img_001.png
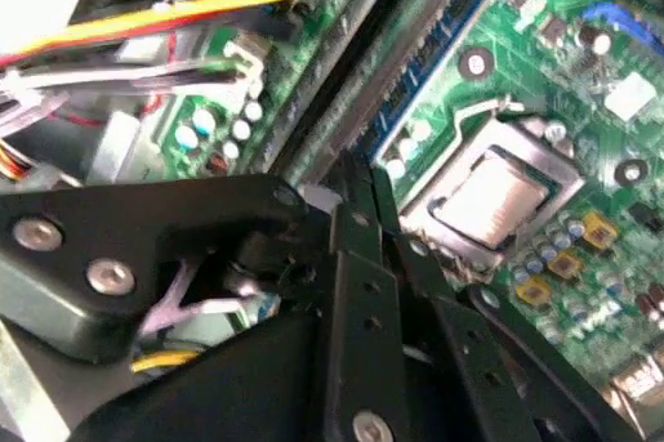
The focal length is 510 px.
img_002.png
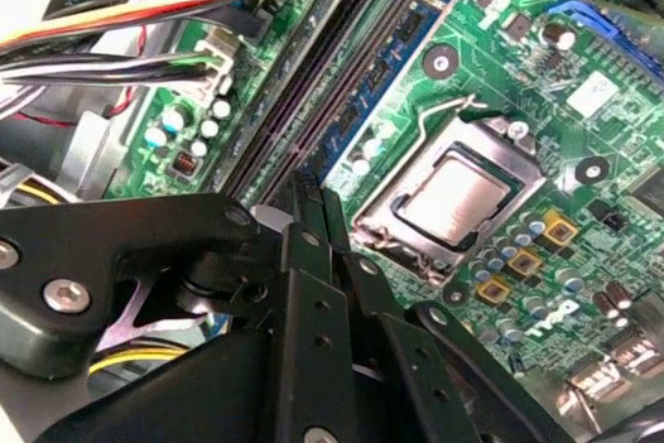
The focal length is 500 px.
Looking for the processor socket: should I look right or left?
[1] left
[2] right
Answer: [2]
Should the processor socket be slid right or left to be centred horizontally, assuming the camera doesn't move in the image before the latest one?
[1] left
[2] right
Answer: [1]
